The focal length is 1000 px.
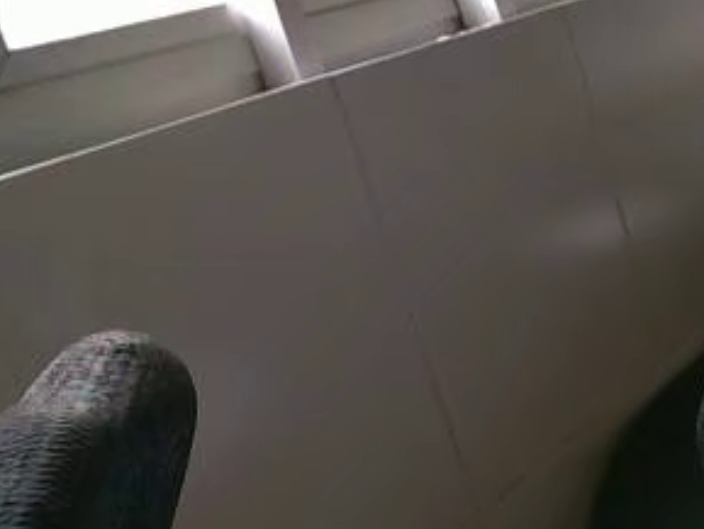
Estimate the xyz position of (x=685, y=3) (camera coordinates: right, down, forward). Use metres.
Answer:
(0.235, -0.183, 0.684)

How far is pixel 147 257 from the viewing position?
388mm

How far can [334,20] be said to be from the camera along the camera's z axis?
0.574 m

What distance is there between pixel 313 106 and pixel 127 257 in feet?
0.390

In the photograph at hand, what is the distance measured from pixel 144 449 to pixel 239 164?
346 millimetres

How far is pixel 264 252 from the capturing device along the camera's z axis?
16.78 inches

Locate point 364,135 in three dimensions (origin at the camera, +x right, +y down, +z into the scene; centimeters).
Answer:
(0.6, -6.1, 46.9)

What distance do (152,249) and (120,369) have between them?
31.2 centimetres

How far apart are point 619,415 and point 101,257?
1.119 feet

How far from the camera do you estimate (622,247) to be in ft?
1.978

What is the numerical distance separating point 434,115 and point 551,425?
0.182 metres

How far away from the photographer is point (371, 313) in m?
0.463

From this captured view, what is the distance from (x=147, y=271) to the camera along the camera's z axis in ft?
1.271

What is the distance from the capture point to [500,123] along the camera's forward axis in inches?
21.12

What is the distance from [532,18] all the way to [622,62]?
0.092 meters

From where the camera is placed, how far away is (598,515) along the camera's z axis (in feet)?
1.603

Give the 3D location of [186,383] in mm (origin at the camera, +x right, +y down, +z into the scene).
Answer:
(-16, 11, 94)

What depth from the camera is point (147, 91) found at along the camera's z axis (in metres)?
0.490
